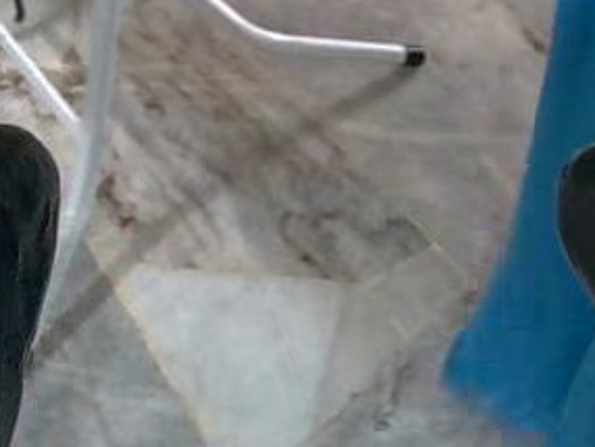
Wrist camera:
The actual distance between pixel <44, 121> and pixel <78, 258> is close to 9 inches.
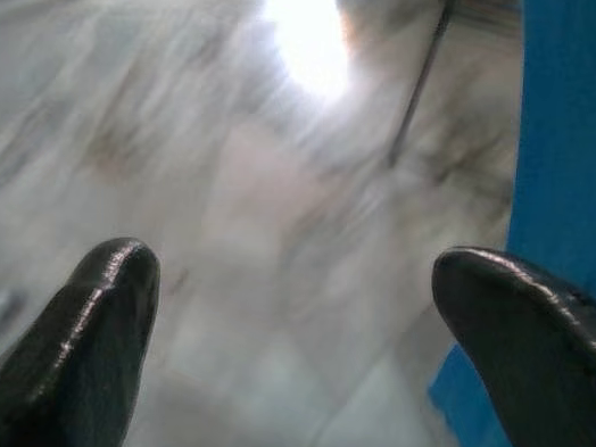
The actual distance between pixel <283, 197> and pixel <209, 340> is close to 14 inches.
